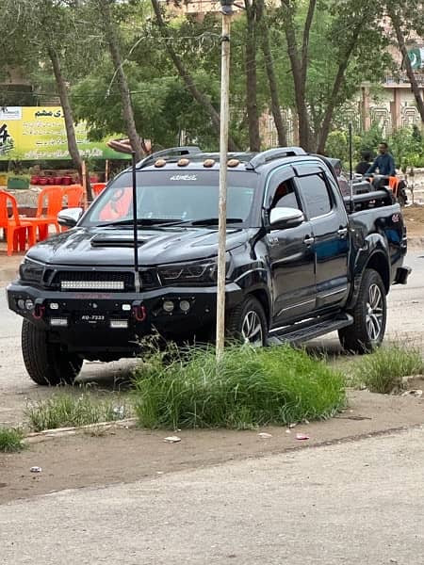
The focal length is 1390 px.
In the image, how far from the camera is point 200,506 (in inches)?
272

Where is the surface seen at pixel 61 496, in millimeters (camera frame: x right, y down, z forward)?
(-776, 1106, 7195)

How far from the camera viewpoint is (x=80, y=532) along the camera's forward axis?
6.40 m

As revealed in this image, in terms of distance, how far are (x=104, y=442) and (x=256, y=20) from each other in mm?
22447

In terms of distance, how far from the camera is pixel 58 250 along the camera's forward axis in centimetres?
1099

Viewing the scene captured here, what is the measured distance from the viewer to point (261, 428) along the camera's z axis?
9.07 metres

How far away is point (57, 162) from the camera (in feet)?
184

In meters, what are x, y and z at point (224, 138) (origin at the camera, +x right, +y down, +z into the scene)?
(0.09, -0.97, 9.43)

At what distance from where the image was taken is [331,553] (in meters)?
6.03

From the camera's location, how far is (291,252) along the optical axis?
1188 centimetres

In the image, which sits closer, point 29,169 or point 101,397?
point 101,397

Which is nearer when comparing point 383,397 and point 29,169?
point 383,397

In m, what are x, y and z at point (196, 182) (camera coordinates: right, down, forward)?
(-0.13, -0.87, 12.09)

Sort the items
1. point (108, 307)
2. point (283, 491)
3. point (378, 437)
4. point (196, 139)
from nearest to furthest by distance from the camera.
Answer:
point (283, 491) < point (378, 437) < point (108, 307) < point (196, 139)

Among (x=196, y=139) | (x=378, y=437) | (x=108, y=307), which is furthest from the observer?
(x=196, y=139)

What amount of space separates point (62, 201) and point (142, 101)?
72.5 feet

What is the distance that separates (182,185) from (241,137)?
3817cm

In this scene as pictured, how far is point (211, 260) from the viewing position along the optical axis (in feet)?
35.0

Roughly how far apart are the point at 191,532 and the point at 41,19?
2156 centimetres

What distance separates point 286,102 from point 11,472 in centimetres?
4957

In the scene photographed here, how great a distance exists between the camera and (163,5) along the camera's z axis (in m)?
35.1

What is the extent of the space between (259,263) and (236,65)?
2429 centimetres

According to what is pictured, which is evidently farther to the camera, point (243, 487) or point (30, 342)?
point (30, 342)
